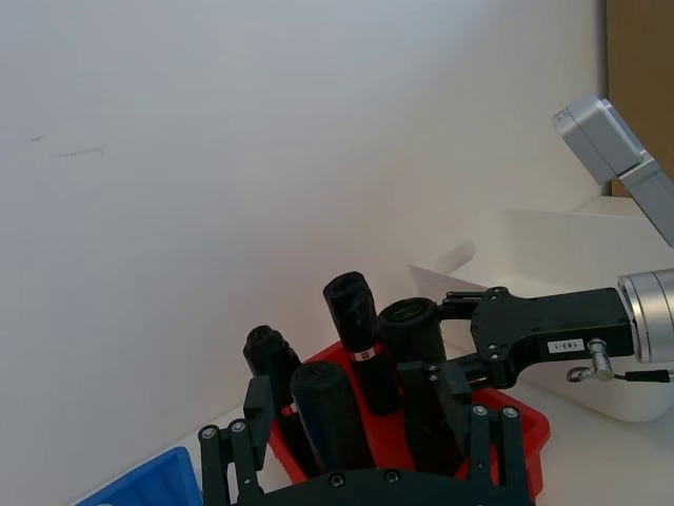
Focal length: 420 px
Work out whether the spot at pixel column 449, row 150 or the spot at pixel column 20, row 176 is the more distant one. -> The spot at pixel column 449, row 150.
distance from camera to the spot at pixel column 136, row 249? In cm, please. -> About 44.6 centimeters.
Give the depth of the spot at pixel column 343, row 143 relative to the camera. In cm, please. -> About 54.9 centimeters.
